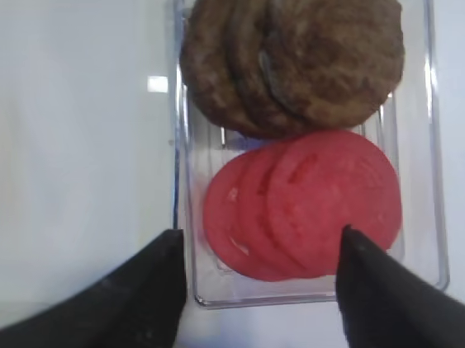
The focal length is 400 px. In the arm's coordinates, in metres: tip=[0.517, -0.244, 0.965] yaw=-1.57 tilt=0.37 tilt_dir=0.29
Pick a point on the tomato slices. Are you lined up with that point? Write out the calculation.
Tomato slices: at (305, 203)
Spot straight below the gripper: (281, 231)
Gap right in the image ≈ 0.013 m
Gap up in the image ≈ 0.017 m
Image right, in the arm's axes = (cos(yaw), sin(yaw)) = (cos(-1.57), sin(-1.57)) = (0.001, -1.000)
Image up, in the arm's axes = (-sin(yaw), cos(yaw)) = (1.000, 0.001)
Move = gap right * image right + gap up * image up = 0.013 * (0.001, -1.000) + 0.017 * (1.000, 0.001) = (0.017, -0.013) m
Goal = tip + move = (0.517, -0.244) + (0.017, -0.013) = (0.534, -0.257) m
Distance to move = sqrt(0.017^2 + (-0.013)^2) = 0.021 m
Lined up (within 0.02 m)? 0.021 >= 0.02, so no
